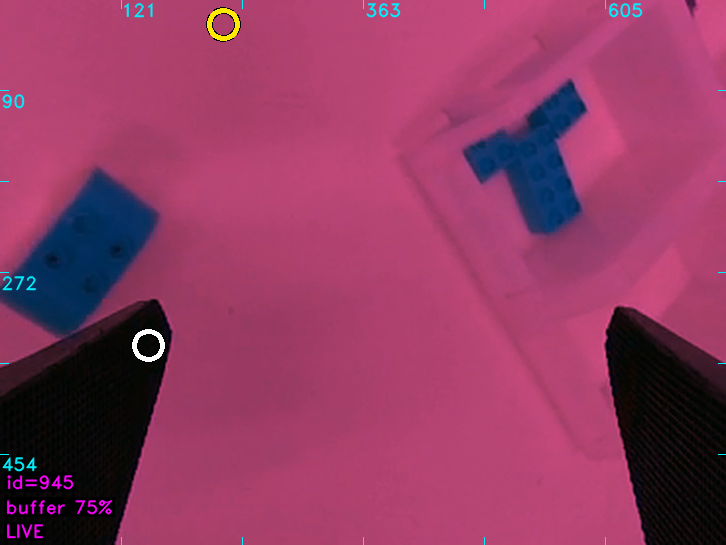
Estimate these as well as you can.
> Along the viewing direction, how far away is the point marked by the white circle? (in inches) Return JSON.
{"estimate_in": 5.8}
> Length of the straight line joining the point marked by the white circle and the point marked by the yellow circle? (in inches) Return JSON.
{"estimate_in": 11.3}
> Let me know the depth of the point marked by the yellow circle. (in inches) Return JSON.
{"estimate_in": 15.5}
